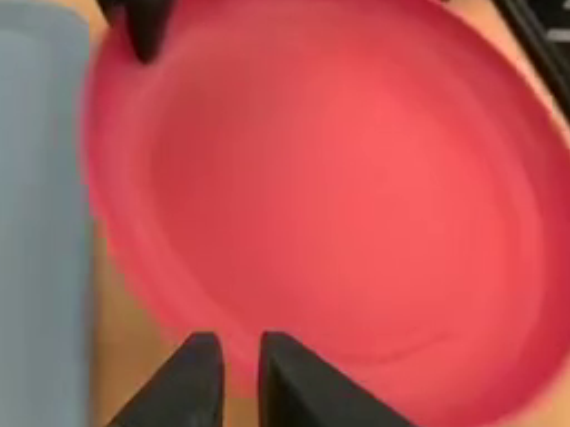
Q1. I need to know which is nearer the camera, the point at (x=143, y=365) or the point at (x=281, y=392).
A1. The point at (x=281, y=392), I think.

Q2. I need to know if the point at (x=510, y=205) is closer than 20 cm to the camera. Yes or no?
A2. No.

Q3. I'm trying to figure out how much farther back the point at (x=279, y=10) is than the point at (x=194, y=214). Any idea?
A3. Approximately 7.5 cm.

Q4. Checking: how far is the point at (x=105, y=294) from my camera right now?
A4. It's 39.4 cm away.

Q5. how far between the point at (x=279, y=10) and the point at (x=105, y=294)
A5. Best guess: 18.3 cm.

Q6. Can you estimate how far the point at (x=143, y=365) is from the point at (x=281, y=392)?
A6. They're about 29.3 cm apart.

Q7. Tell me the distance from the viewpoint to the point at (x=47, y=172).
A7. 45.7 cm from the camera.

